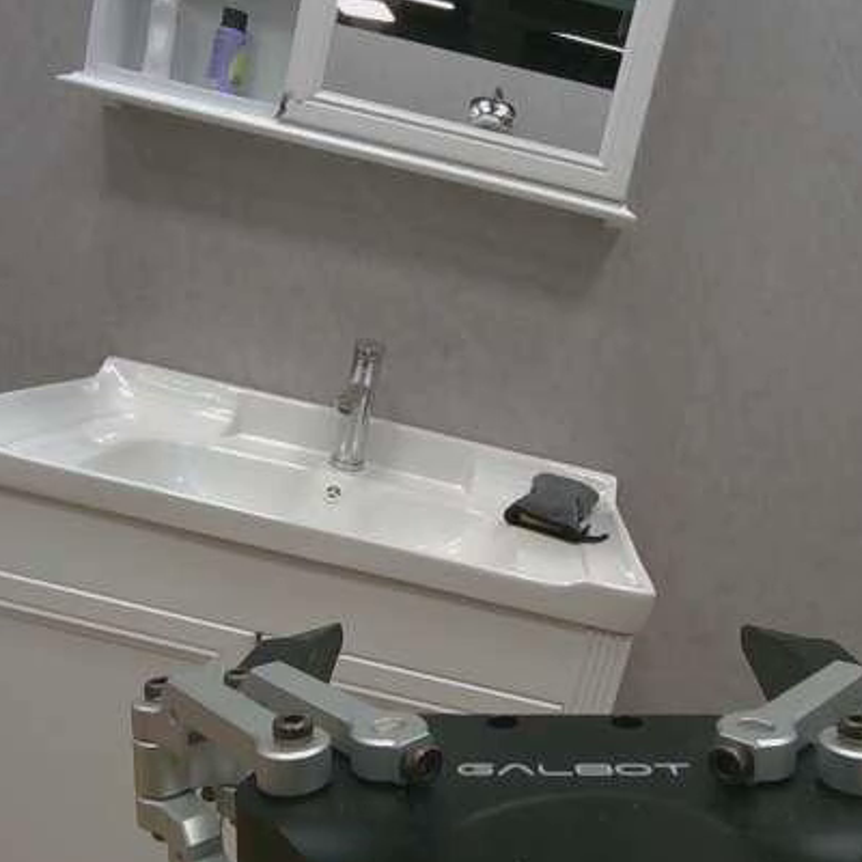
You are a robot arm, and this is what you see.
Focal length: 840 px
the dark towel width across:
12.1 cm
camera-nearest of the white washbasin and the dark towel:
the white washbasin
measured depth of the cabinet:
111.5 cm
